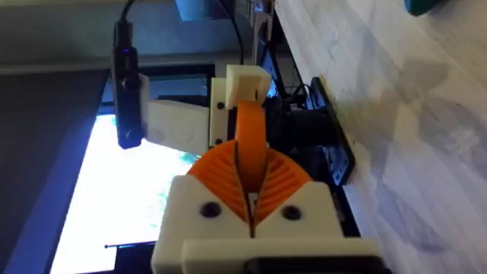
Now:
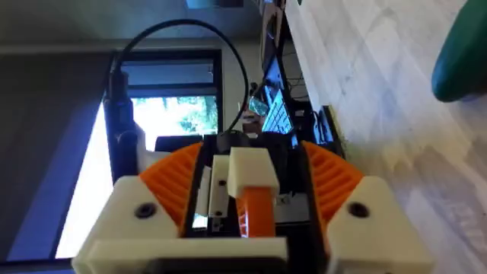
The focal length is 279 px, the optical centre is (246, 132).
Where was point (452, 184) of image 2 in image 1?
[429, 92]
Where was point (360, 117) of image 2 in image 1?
[347, 72]
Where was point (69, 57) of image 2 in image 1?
[64, 75]
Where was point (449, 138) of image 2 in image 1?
[424, 52]
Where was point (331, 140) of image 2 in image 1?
[323, 105]
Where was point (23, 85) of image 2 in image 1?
[18, 104]
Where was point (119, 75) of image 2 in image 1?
[123, 25]
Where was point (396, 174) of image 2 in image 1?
[382, 109]
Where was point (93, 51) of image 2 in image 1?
[88, 69]
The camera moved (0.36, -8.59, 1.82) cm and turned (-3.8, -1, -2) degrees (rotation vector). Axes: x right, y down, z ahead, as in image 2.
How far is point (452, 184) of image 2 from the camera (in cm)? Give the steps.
Match in image 1: (429, 92)
Lens distortion: small
With the camera's turn undone = (429, 92) rotated by (3.8, 1, 2) degrees = (440, 79)
Shift in y = 79 - 184 = -105 px
Pixels from centre = 79 - 132 = -53 px
Depth = (focal length * move down - pixels from centre * move ahead) / shift = (279 * (-8.59) - (-53) * 1.82) / (-105) = (-2396.61 - (-96.46)) / (-105) = -2300.15 / (-105) = 21.9 cm
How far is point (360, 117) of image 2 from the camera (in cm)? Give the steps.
Match in image 1: (347, 72)
Lens distortion: small
With the camera's turn undone = (347, 72) rotated by (3.8, 1, 2) degrees = (357, 56)
Shift in y = 56 - 117 = -61 px
Pixels from centre = 56 - 132 = -76 px
Depth = (focal length * move down - pixels from centre * move ahead) / shift = (279 * (-8.59) - (-76) * 1.82) / (-61) = (-2396.61 - (-138.32)) / (-61) = -2258.29 / (-61) = 37.0 cm
